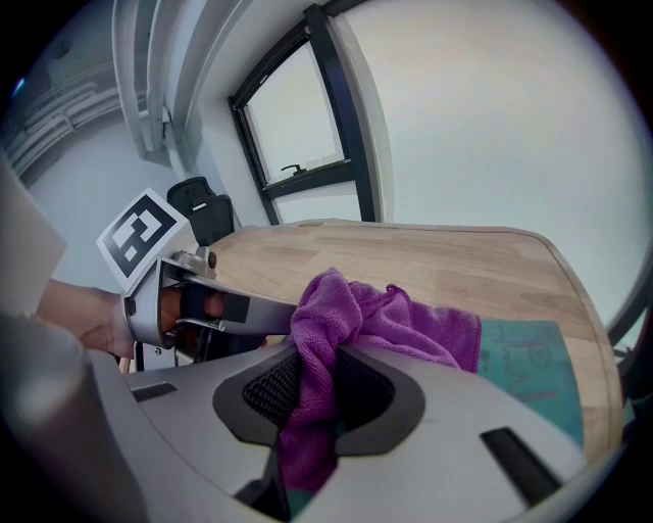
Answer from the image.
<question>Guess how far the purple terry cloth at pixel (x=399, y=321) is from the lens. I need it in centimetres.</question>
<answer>It's 11.0cm away.</answer>
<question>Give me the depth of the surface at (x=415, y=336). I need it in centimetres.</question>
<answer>I'd say 9.6cm.</answer>
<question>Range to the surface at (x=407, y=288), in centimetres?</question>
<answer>Depth: 19.0cm.</answer>
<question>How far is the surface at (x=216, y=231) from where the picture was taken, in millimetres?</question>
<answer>It's 1006mm away.</answer>
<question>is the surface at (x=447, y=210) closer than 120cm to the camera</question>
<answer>Yes.</answer>
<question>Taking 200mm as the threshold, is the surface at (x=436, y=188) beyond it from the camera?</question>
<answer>Yes.</answer>
